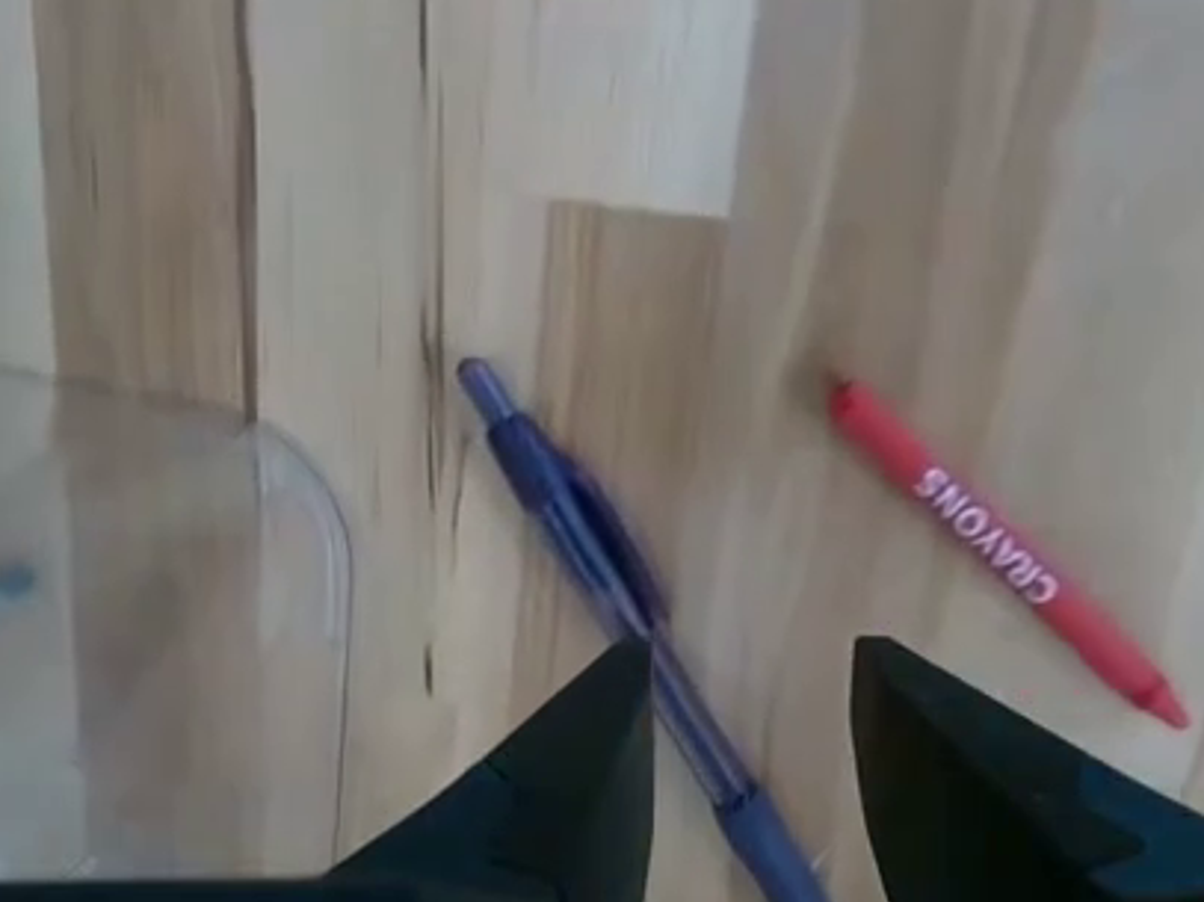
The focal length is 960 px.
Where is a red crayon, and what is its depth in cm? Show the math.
Position in the image: (1004, 548)
Edges: (829, 387), (1185, 725)
Size in pixels = sqrt((1185 - 829)**2 + (725 - 387)**2) = 491 px
Actual size ~ 9.1 cm
Distance = focal length * actual size / size in pixels = 960 * 9.1 / 491 = 17.8 cm
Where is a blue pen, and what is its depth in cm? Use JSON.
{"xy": [696, 731], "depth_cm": 19.4}
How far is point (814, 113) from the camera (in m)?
0.163
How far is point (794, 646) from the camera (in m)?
0.189
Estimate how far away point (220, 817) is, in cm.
21.8
